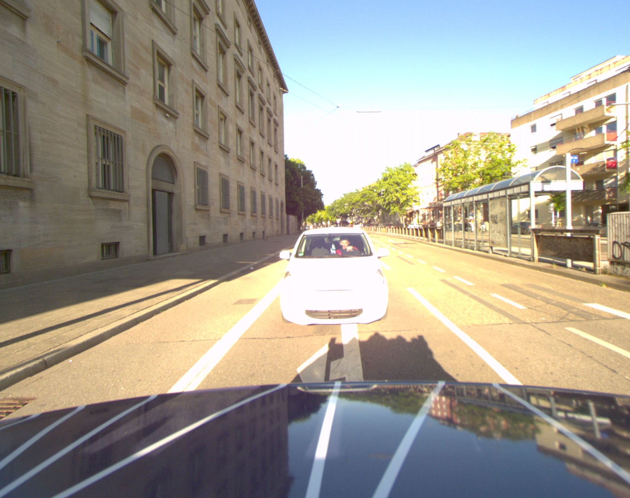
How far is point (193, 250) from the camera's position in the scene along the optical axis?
16029mm

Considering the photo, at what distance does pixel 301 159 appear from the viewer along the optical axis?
61310 mm

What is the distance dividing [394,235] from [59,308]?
29344 mm

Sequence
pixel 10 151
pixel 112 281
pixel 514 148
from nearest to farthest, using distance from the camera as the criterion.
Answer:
pixel 10 151 → pixel 112 281 → pixel 514 148

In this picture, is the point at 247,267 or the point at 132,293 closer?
the point at 132,293

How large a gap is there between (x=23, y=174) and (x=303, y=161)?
2185 inches

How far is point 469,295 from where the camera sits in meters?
6.52

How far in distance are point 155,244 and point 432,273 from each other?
11041mm

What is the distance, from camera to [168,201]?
14528 mm

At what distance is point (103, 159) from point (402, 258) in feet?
41.2

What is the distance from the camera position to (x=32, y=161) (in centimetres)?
791

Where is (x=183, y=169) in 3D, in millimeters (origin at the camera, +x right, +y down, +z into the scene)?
(-6202, -3831, 14915)

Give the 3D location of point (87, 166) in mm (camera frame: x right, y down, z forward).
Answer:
(-6641, -2462, 9422)

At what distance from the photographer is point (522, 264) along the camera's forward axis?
9.53 metres

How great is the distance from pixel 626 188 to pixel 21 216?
35.2 metres

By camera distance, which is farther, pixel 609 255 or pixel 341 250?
pixel 609 255

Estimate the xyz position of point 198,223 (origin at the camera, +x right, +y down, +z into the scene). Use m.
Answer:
(-6.03, -1.38, 16.51)

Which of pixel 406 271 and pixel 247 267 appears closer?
pixel 406 271

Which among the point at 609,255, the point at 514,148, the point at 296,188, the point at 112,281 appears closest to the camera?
the point at 609,255

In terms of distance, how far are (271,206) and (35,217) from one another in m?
25.4

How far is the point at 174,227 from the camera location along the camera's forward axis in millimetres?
14760

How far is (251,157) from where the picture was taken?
85.5 ft

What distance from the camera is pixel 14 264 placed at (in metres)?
7.63
